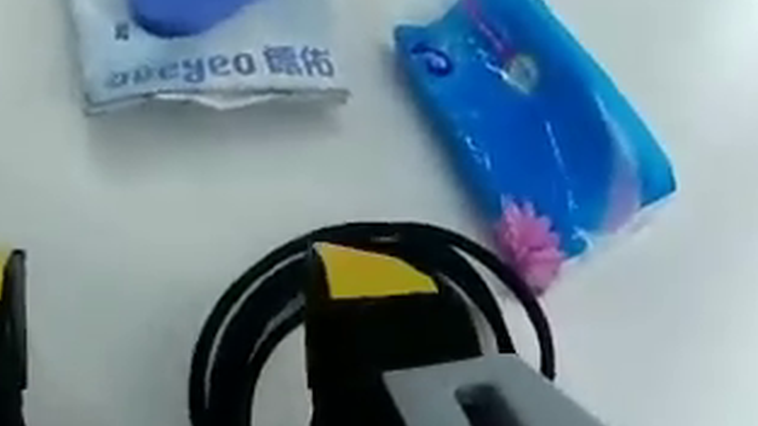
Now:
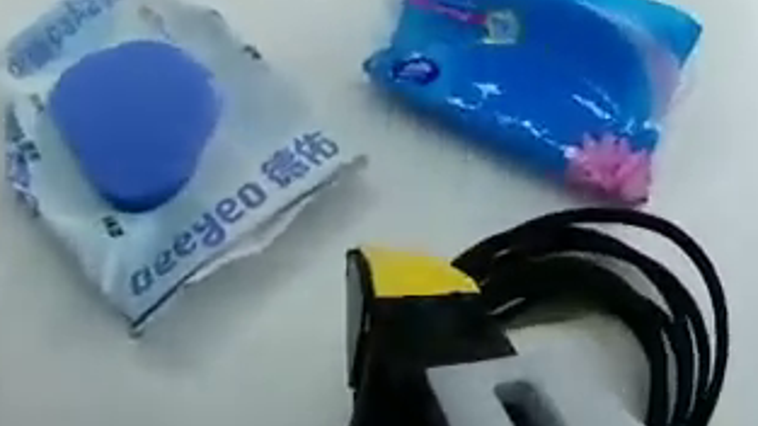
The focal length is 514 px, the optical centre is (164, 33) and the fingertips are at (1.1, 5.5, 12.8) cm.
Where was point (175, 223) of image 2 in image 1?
[172, 53]
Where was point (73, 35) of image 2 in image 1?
out of view
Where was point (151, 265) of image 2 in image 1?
[132, 71]
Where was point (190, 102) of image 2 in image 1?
out of view
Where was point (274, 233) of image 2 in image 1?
[243, 102]
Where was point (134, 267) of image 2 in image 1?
[119, 67]
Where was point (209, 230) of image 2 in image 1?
[194, 70]
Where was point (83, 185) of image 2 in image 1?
out of view
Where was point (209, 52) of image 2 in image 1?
out of view
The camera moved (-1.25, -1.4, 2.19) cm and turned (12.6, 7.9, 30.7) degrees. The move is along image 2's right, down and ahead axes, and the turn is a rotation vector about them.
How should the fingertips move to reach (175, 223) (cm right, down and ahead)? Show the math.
Match in image 1: (172, 53)
Lens distortion: too large to triangulate
Depth by eye ≈ 18.1 cm
Right of the camera ≈ 0.4 cm
Down from the camera ≈ 7.1 cm
From the fingertips = (right, down, depth) - fingertips = (0.4, 7.1, 18.1) - (1.1, 5.5, 12.8) = (-0.7, 1.6, 5.3) cm
Between the fingers? no
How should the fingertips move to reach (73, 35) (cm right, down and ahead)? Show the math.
Match in image 1: out of view, so can't triangulate
Depth by eye ≈ 30.4 cm
Right of the camera = (x - centre x) * depth / focal length = (73 - 164) * 30.4 / 514 = -5.4 cm
Down from the camera = (y - centre y) * depth / focal length = (35 - 33) * 30.4 / 514 = 0.1 cm
From the fingertips = (right, down, depth) - fingertips = (-5.4, 0.1, 30.4) - (1.1, 5.5, 12.8) = (-6.5, -5.4, 17.6) cm
Between the fingers? no
